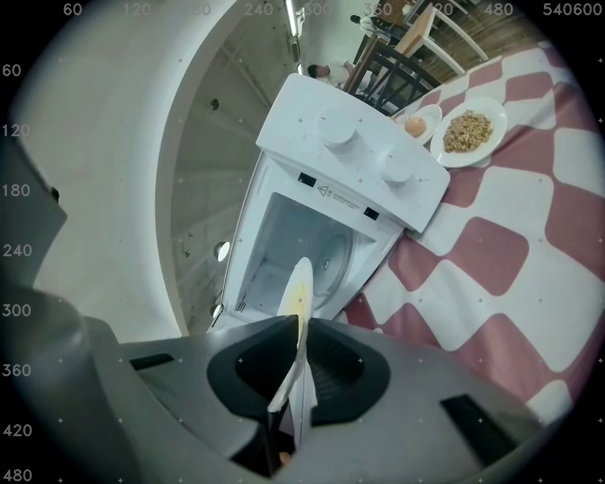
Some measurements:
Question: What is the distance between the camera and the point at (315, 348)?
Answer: I'd say 88 millimetres.

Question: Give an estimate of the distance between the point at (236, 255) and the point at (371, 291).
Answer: ~236 millimetres

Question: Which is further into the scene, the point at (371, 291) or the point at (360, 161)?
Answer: The point at (371, 291) is deeper.

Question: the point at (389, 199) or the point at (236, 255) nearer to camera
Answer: It looks like the point at (389, 199) is nearer.

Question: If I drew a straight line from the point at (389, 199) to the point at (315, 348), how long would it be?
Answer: Somewhere around 153 millimetres.

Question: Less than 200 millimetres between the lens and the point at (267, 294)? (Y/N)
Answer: N

